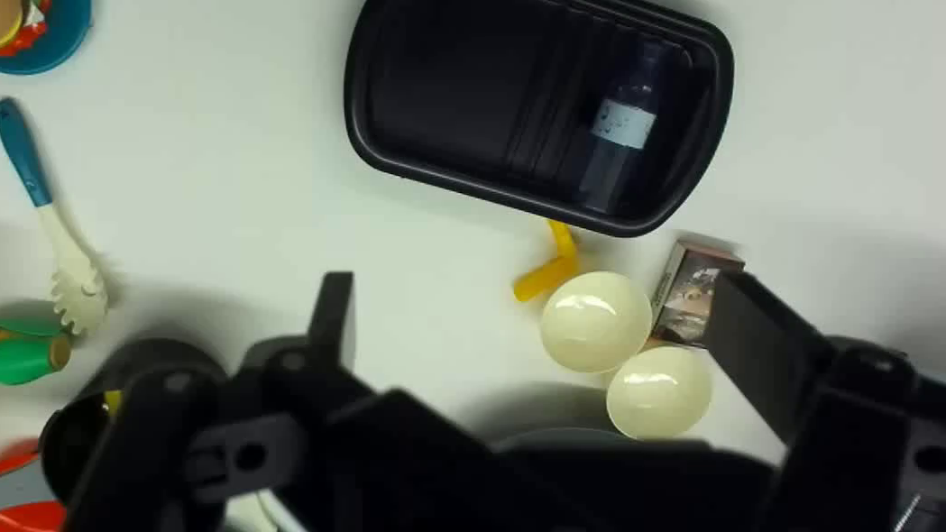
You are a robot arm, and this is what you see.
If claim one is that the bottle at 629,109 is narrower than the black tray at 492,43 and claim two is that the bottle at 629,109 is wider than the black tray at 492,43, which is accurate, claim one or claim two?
Claim one
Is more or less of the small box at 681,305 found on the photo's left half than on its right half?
Less
